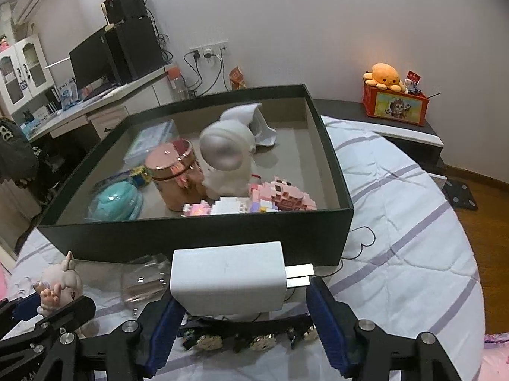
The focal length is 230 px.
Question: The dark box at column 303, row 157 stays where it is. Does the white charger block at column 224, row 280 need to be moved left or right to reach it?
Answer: right

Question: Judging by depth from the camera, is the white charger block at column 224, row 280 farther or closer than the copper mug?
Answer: closer

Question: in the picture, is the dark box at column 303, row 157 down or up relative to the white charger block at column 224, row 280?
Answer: up

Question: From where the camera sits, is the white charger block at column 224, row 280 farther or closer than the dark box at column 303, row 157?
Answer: closer

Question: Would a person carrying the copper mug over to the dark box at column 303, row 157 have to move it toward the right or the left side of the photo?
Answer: right

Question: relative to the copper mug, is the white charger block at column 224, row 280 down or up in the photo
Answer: down

